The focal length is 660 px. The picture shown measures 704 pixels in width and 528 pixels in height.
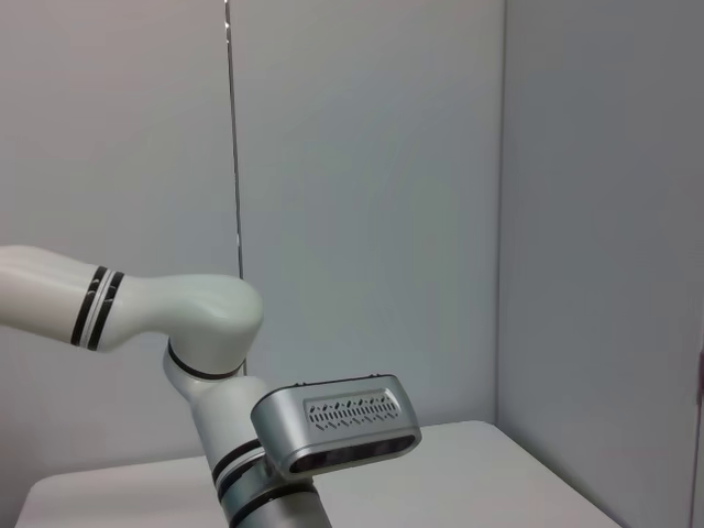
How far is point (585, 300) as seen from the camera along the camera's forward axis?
0.721 m

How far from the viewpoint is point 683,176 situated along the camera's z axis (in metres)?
0.572

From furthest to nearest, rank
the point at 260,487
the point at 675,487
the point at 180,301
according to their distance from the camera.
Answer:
the point at 675,487 → the point at 180,301 → the point at 260,487

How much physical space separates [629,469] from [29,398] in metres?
0.665

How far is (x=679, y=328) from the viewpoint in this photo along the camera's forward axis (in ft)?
1.918

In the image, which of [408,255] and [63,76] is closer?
[63,76]

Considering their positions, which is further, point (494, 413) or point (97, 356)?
point (494, 413)

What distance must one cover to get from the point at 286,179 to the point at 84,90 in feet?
0.806

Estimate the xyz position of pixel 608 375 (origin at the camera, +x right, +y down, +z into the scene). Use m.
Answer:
(0.256, 0.113, 0.689)

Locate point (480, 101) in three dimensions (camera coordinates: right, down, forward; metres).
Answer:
(0.159, -0.215, 0.880)

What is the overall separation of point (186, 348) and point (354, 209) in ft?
1.360

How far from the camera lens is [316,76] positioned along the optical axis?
815 millimetres

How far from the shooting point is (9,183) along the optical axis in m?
0.741

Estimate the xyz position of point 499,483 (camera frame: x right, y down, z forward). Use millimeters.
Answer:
(161, 251, 770)

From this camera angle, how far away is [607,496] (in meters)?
0.703

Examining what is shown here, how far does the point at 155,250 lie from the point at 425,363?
389mm

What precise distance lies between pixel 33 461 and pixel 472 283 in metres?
0.595

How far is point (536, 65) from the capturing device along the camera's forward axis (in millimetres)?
797

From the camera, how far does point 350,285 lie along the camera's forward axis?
0.874m

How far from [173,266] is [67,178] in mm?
152

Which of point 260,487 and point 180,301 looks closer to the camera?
point 260,487

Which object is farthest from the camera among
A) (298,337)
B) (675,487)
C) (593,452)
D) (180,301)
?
(298,337)

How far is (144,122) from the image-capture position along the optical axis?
768mm
